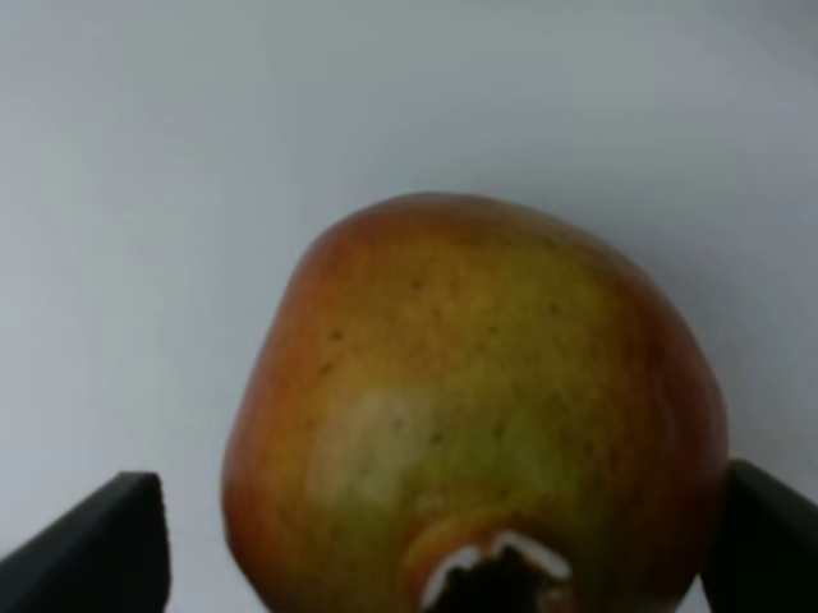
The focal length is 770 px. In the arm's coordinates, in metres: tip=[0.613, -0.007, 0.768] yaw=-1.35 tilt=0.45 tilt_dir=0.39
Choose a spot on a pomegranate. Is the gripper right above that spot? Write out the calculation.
Pomegranate: at (473, 409)
Where the gripper would land: (437, 509)
Gap right in the image ~ 0.006 m
Gap up in the image ~ 0.018 m
Image right, in the arm's axes = (cos(yaw), sin(yaw)) = (cos(-1.35), sin(-1.35)) = (0.219, -0.976)
Image up, in the arm's axes = (-sin(yaw), cos(yaw)) = (0.976, 0.219)
Move = gap right * image right + gap up * image up = 0.006 * (0.219, -0.976) + 0.018 * (0.976, 0.219) = (0.019, -0.002) m
Target = tip + move = (0.613, -0.007) + (0.019, -0.002) = (0.632, -0.009) m
Length of the move = sqrt(0.019**2 + (-0.002)**2) = 0.019 m
Lined up (within 0.02 m)? 0.019 < 0.02, so yes
